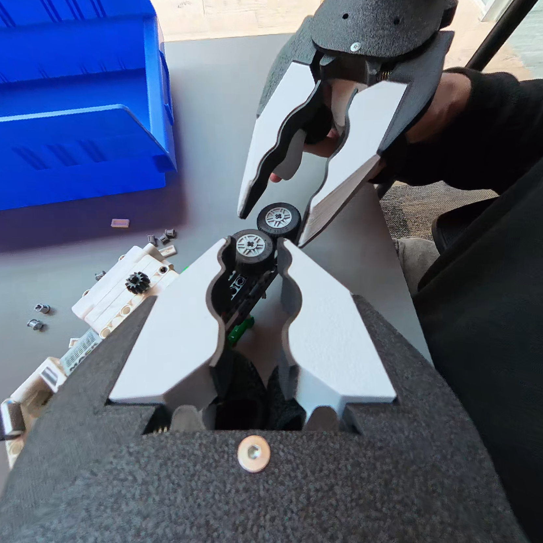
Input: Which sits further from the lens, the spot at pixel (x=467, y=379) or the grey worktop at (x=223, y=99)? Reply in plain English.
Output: For the grey worktop at (x=223, y=99) versus the spot at pixel (x=467, y=379), the deeper object is the grey worktop at (x=223, y=99).
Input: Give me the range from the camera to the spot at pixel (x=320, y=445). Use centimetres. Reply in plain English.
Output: In this image, the depth of the spot at pixel (x=320, y=445) is roughly 5.2cm.
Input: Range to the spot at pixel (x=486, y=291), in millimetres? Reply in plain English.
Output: The distance between the lens and the spot at pixel (x=486, y=291) is 215mm.
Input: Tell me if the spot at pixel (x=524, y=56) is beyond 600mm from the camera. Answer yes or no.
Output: Yes.
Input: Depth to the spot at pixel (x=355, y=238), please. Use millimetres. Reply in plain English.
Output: The range from the camera to the spot at pixel (x=355, y=238) is 263mm.
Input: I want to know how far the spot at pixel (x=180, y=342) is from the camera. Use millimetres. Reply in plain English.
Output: The camera sees the spot at pixel (x=180, y=342) at a depth of 76mm.
